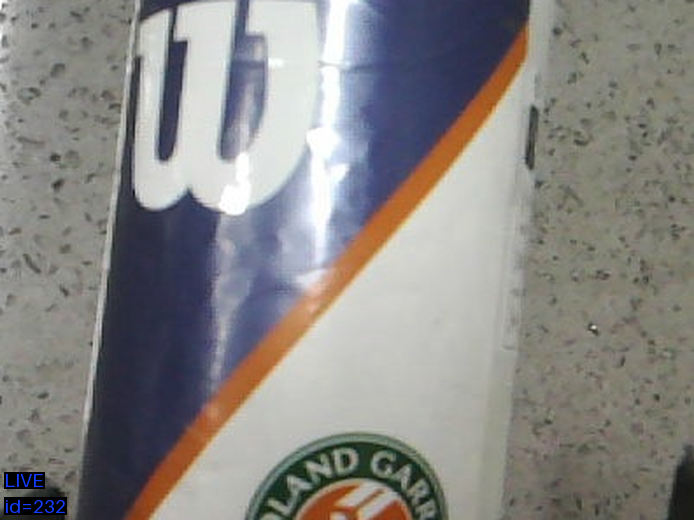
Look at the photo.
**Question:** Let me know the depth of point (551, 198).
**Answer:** roughly 20.7 cm

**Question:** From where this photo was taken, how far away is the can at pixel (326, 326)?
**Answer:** roughly 11.3 cm

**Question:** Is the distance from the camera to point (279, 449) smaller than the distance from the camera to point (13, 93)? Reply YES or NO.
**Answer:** YES

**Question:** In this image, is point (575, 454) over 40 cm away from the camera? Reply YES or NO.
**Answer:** NO

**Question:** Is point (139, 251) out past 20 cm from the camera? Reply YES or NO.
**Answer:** NO

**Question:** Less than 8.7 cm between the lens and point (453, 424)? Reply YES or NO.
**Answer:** NO

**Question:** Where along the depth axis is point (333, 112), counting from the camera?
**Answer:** roughly 11.5 cm

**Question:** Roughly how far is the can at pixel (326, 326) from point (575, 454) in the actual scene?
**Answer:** roughly 11.4 cm

